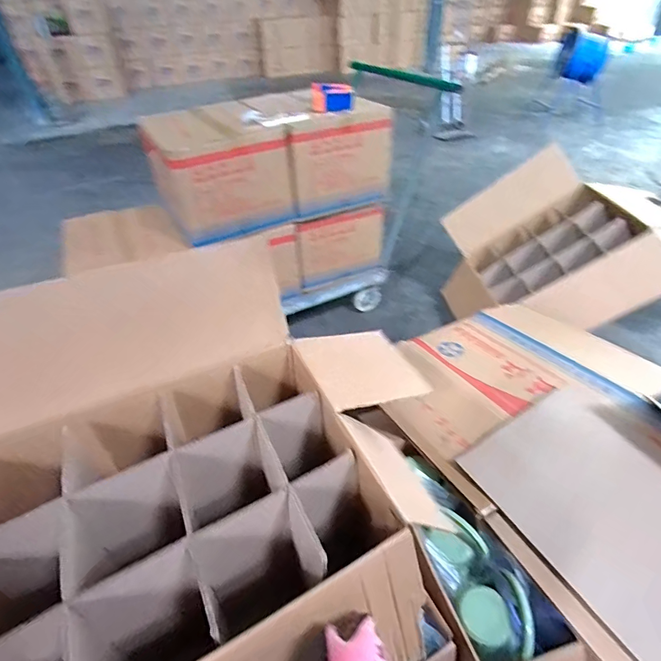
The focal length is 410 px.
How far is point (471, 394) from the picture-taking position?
1.136 m

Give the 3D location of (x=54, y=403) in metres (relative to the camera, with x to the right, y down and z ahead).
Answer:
(-0.461, 0.121, 0.691)

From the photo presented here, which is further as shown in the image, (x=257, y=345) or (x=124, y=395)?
(x=257, y=345)

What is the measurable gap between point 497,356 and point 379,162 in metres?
0.945

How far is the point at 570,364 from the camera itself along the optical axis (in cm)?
122.9

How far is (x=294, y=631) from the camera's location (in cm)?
48.8

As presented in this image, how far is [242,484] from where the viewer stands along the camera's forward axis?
754 mm

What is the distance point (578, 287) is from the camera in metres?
1.585

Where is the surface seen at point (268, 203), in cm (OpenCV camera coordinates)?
(-23.7, -48.6, 158.1)

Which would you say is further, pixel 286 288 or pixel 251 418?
pixel 286 288

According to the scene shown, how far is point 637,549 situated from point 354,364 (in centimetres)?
69.0

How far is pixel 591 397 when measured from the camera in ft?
3.473

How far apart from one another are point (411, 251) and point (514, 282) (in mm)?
901

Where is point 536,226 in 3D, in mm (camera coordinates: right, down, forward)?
(938, -472, 1880)

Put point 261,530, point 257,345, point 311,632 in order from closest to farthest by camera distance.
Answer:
1. point 311,632
2. point 261,530
3. point 257,345

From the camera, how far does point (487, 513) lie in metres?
0.893

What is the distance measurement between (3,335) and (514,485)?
1.024 meters

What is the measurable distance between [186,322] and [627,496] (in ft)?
3.271

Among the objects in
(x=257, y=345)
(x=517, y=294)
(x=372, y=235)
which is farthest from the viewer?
(x=372, y=235)

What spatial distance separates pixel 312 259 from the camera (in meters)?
1.865

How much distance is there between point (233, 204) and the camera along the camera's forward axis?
1530 millimetres

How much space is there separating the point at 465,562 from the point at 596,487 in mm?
339

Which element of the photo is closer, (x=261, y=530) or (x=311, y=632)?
(x=311, y=632)
